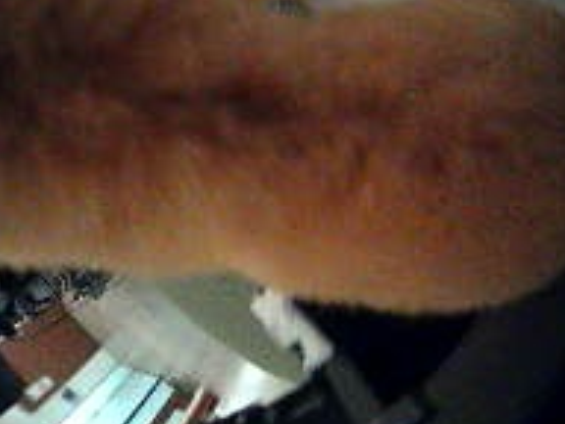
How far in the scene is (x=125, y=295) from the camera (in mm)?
1182

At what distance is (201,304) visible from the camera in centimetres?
19.1

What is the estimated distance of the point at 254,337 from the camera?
0.197 meters

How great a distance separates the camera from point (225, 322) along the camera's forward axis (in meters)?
0.196

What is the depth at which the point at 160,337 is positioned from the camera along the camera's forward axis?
1.304m

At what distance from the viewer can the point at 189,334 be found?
112.4 centimetres

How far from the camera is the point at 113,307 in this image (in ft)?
4.464

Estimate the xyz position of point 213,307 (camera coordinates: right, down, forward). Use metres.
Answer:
(-0.056, 0.086, 0.187)

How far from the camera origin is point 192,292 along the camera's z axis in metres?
0.184

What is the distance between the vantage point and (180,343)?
1.236 metres
